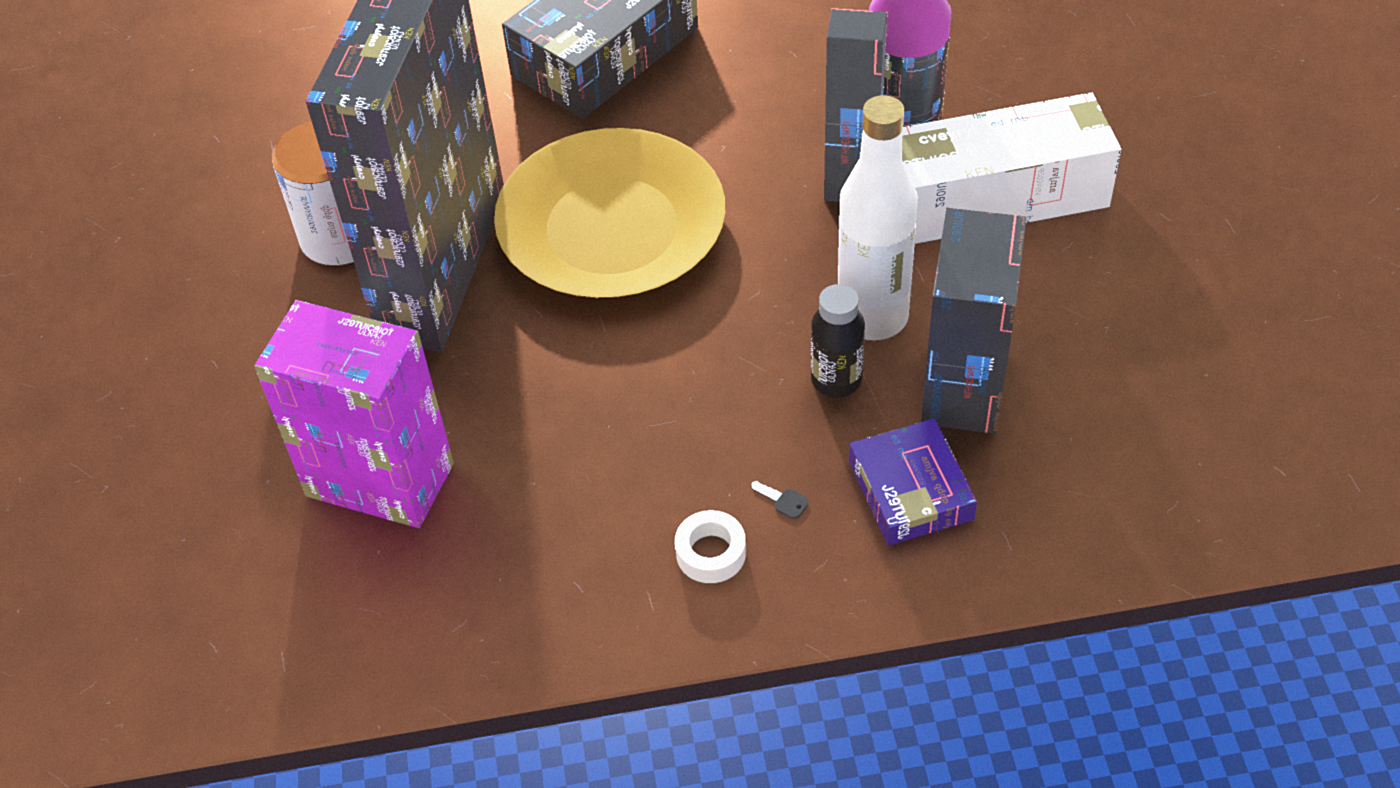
* **the box @ [912, 481] z distance from camera:** 1.3 meters
* **estimated 3D distance, pixel [37, 151] to the box @ [912, 481]:** 0.9 meters
* **pixel [691, 241] camera range:** 1.5 meters
